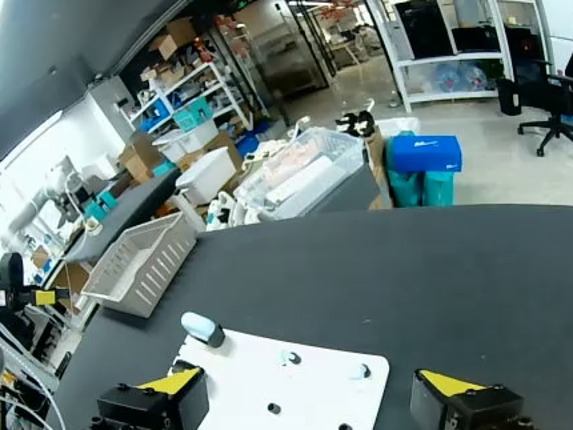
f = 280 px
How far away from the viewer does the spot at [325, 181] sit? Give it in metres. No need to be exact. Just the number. 0.76
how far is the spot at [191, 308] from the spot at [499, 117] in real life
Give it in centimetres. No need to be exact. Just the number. 285
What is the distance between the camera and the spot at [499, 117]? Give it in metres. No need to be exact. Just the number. 1.98
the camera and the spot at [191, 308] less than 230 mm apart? No.
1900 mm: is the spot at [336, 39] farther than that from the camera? Yes.
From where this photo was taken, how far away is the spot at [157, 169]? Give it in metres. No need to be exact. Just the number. 3.16
